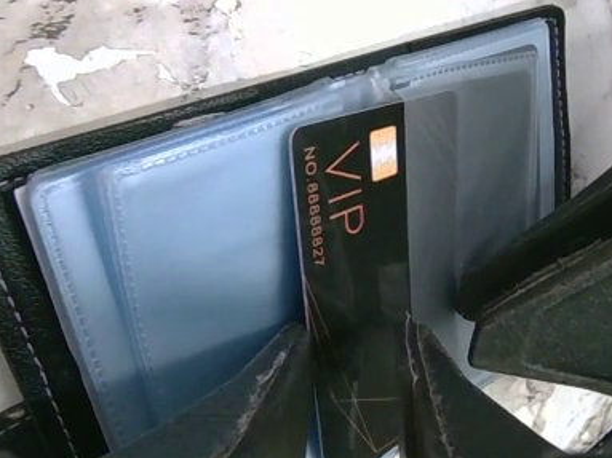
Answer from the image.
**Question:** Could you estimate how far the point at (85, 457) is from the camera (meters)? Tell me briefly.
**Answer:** 0.127 meters, roughly.

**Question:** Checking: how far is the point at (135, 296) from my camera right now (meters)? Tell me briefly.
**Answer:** Roughly 0.124 meters from the viewpoint.

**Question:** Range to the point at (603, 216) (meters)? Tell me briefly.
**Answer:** Estimated at 0.169 meters.

